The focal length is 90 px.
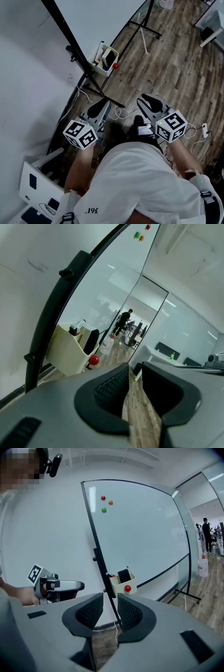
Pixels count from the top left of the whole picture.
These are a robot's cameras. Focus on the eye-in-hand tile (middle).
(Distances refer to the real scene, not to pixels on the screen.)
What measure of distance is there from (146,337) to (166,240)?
2746 mm

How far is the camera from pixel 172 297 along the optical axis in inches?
82.01

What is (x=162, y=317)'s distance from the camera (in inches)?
88.38

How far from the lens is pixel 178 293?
2050 millimetres

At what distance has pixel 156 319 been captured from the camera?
2.29 meters

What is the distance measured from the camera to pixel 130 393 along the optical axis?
5.388ft

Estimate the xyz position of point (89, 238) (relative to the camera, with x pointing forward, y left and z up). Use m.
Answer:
(0.127, 0.056, 0.183)

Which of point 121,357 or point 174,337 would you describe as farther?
point 121,357

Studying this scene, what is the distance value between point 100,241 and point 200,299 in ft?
11.12

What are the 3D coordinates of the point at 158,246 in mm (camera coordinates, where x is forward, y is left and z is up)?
(1722, -1225, 2571)

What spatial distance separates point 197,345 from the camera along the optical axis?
2.20 metres

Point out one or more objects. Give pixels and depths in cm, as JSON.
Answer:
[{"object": "box", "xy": [69, 347], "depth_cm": 22.8}]

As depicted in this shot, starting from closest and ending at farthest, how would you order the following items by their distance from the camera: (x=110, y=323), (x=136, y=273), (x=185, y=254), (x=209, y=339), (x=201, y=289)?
(x=136, y=273)
(x=110, y=323)
(x=185, y=254)
(x=201, y=289)
(x=209, y=339)

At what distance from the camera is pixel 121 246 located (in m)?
0.22

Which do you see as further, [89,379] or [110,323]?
[110,323]

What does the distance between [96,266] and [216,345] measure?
4141 millimetres

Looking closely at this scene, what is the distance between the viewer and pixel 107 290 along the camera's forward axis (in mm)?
399

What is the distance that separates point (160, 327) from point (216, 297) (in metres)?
2.39
